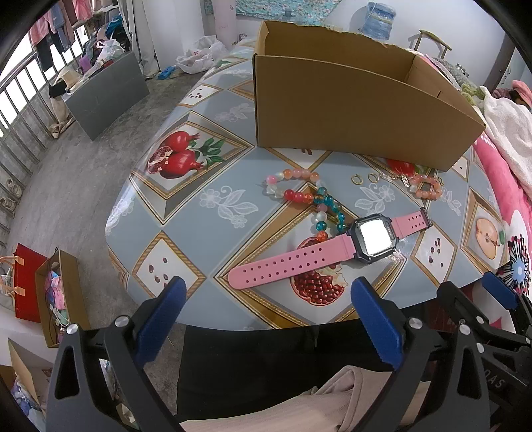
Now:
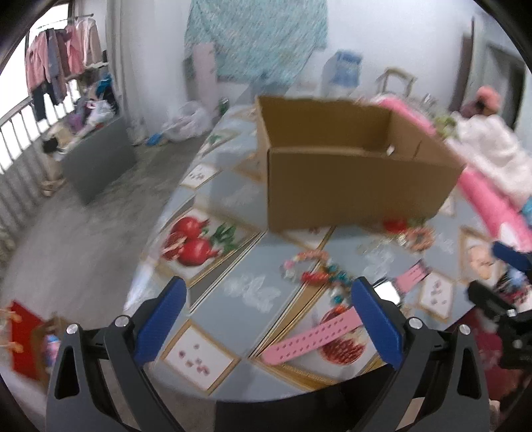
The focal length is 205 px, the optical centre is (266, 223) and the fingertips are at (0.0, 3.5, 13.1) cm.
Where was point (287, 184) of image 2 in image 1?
[277, 92]
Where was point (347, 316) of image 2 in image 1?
[327, 247]
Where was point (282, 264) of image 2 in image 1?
[264, 180]
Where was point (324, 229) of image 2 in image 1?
[319, 152]
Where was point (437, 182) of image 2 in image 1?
[452, 131]
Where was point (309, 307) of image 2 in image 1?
[287, 229]
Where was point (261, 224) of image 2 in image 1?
[251, 139]
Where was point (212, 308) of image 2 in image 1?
[185, 219]
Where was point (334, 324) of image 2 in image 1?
[311, 252]
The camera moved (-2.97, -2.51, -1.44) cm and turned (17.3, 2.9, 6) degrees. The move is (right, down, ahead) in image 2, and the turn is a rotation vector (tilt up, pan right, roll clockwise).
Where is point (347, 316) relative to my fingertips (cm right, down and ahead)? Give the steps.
In image 1: (327, 247)
Lens distortion: too large to triangulate
Depth by eye ≈ 17.2 cm
Right of the camera ≈ 7.8 cm
Down from the camera ≈ 8.9 cm
From the fingertips = (right, down, depth) - fingertips = (7.8, 8.9, 17.2) - (0.0, 3.5, 13.1) = (7.8, 5.4, 4.1) cm
Is that point where the fingertips would close? no
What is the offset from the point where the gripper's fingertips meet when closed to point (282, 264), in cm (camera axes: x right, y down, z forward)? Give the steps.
In image 1: (264, 180)
Lens distortion: small
Corrected for the turn = (264, 180) rotated by (-17.3, -2.9, -6) degrees = (252, 243)
Parallax in x = 252 - 282 = -30 px
Pixels from centre = 252 - 266 = -14 px
Depth = (focal length × move right - pixels from centre × move ahead) / parallax = (205 × (-2.97) - (-14) × (-1.44)) / (-30) = (-608.85 - 20.16) / (-30) = -629.01 / (-30) = 21.0 cm
Right of the camera = (x - centre x) × depth / focal length = (282 - 266) × 21.0 / 205 = 1.6 cm
Down from the camera = (y - centre y) × depth / focal length = (264 - 223) × 21.0 / 205 = 4.2 cm
From the fingertips = (right, down, depth) - fingertips = (1.6, 4.2, 21.0) - (0.0, 3.5, 13.1) = (1.6, 0.7, 7.9) cm
Is that point where the fingertips would close? no
